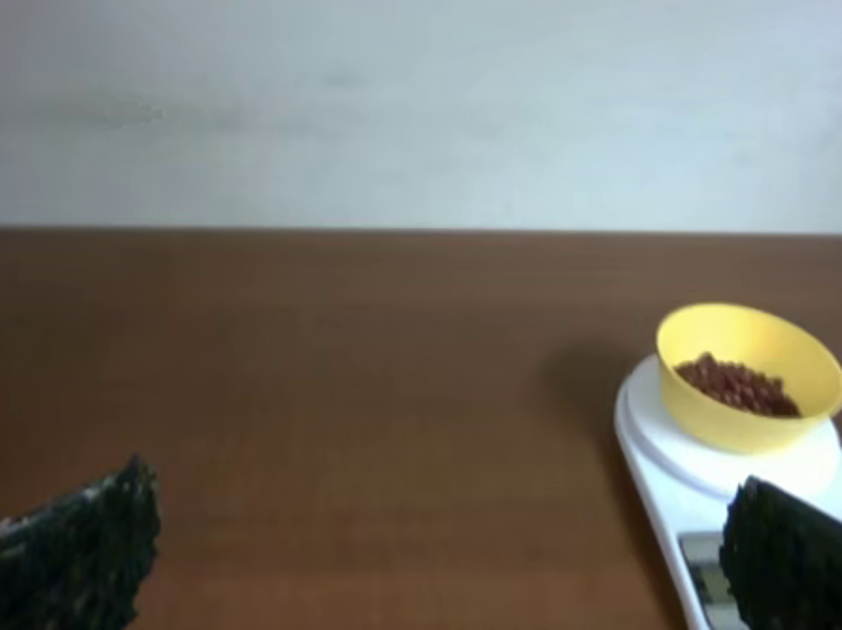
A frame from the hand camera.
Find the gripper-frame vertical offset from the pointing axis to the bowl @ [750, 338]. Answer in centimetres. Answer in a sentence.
The gripper should go 15.9 centimetres down.
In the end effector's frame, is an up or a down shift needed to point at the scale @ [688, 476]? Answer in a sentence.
Go down.
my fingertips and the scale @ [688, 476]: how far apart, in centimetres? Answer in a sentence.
I estimate 34.4 centimetres.
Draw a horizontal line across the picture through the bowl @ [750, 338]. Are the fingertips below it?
Yes.
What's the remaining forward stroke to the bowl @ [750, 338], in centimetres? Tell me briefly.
32.3 centimetres or so.
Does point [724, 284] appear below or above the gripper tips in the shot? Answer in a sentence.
In the shot, point [724, 284] is above the gripper tips.
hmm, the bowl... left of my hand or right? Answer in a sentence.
Pretty sure it's right.
